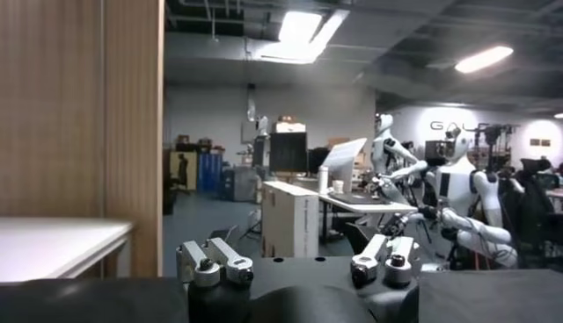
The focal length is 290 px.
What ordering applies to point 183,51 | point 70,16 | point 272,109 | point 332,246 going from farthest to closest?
point 272,109 → point 183,51 → point 332,246 → point 70,16

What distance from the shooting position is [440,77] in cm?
641.4

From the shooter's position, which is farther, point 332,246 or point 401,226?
point 332,246

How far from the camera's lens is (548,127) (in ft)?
19.168

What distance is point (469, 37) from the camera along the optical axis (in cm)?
498.9

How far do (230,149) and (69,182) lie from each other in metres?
6.099

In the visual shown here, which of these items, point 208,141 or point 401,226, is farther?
point 208,141

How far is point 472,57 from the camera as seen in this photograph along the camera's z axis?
17.904ft

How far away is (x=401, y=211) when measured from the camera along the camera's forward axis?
4.896 ft

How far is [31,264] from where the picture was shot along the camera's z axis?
2.154ft

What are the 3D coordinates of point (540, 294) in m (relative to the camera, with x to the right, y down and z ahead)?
(0.519, 0.264, 0.575)

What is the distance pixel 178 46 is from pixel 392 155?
5.155 metres

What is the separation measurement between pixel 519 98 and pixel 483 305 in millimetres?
7312

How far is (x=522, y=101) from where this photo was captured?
5.979 meters

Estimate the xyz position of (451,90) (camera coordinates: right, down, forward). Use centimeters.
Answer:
(379.9, -161.6, 642.3)

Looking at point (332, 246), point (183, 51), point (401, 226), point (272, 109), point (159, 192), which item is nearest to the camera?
point (159, 192)

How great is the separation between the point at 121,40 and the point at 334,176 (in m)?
2.080

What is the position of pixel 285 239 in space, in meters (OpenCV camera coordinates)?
(0.015, 0.366, 1.387)

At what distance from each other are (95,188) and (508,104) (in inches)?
299.92

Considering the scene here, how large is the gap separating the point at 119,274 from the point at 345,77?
6601 millimetres

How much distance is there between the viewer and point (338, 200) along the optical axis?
1.708 m

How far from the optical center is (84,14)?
4.118 ft

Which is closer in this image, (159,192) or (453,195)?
(159,192)
